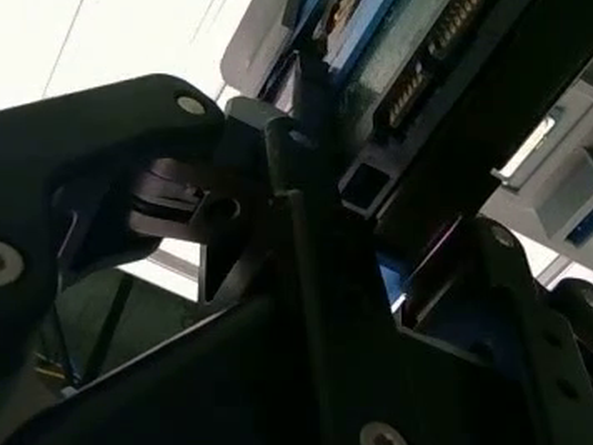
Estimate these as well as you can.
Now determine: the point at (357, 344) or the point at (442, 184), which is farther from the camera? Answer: the point at (442, 184)
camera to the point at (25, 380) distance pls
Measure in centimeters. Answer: 7cm
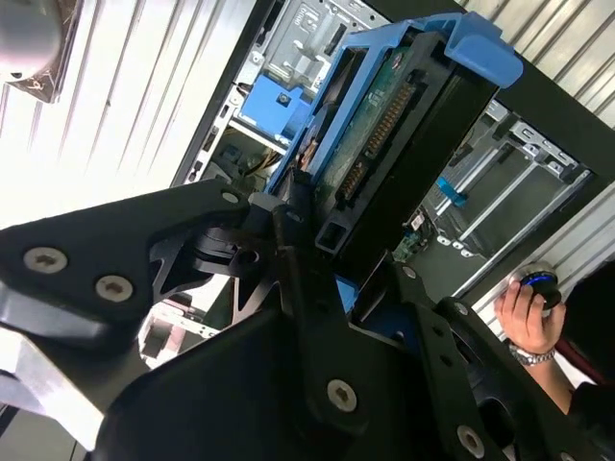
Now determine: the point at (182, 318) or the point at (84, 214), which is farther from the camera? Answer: the point at (182, 318)
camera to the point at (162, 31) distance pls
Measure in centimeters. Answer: 45cm
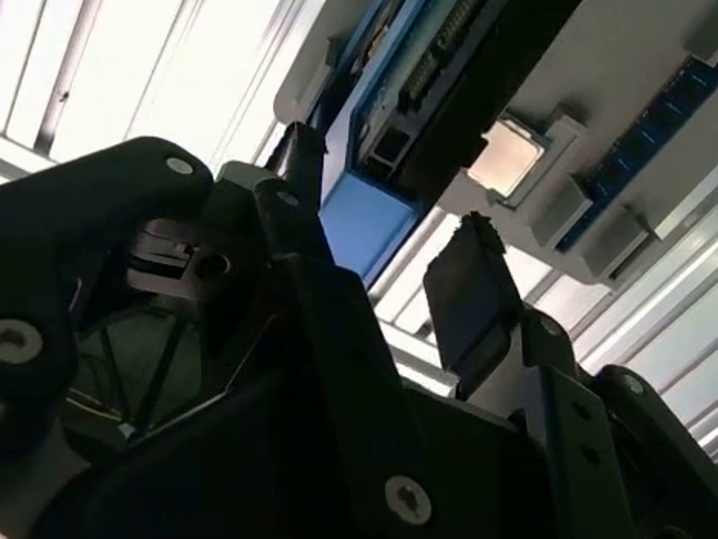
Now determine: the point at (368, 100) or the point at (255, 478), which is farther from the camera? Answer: the point at (368, 100)
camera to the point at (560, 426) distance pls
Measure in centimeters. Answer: 9cm
